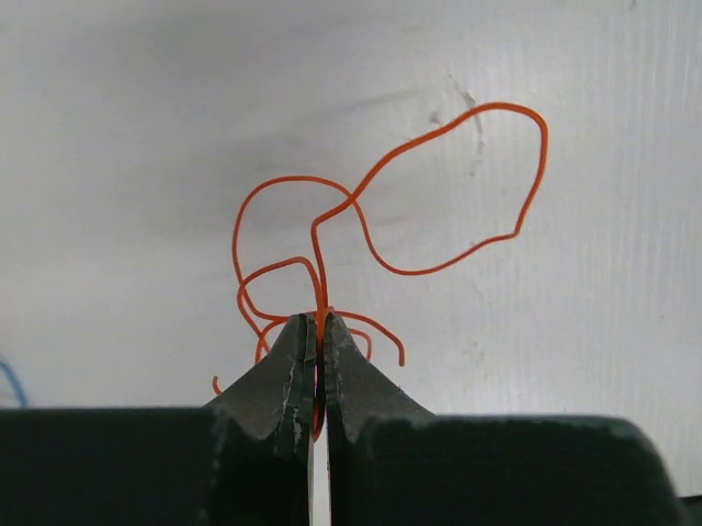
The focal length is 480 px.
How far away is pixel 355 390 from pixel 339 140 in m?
0.15

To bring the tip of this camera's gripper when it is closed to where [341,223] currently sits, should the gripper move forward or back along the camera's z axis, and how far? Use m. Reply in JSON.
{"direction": "forward", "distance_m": 0.072}

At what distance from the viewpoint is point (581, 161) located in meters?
0.21

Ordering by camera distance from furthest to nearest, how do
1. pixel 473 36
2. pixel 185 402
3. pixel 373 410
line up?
pixel 185 402
pixel 473 36
pixel 373 410

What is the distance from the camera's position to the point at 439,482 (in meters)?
0.03

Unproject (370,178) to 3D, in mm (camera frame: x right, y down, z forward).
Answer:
(8, -38, 214)

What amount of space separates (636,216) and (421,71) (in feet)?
0.39

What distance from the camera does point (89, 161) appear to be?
212 millimetres

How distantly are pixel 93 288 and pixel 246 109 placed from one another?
0.12 metres

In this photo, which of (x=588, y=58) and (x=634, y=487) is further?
(x=588, y=58)

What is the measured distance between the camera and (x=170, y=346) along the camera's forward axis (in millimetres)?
243

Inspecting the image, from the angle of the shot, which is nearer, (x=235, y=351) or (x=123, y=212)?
(x=123, y=212)

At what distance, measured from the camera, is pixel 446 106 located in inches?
8.04

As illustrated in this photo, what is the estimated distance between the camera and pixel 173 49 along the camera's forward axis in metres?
0.20

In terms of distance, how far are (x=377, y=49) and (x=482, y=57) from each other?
0.04 m

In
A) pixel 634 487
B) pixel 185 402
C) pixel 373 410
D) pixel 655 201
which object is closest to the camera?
pixel 634 487

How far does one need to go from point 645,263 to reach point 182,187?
0.720 feet

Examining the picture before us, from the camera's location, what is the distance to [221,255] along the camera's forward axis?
0.23 m

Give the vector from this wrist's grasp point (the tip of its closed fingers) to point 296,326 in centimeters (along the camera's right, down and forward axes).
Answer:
(-0.4, -0.3, -2.2)

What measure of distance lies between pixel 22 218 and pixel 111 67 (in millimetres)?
89

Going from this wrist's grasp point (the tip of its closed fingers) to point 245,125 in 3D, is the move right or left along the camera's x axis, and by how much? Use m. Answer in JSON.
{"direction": "left", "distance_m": 0.037}

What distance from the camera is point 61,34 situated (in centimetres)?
19.5

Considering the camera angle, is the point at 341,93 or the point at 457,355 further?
the point at 457,355

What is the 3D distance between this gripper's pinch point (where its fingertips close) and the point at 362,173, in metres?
0.09

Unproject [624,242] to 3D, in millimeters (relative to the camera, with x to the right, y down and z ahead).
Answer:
(126, -9, 222)

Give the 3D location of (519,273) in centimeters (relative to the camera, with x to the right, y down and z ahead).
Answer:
(7.9, 0.5, 22.8)

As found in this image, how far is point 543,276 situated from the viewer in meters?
0.23
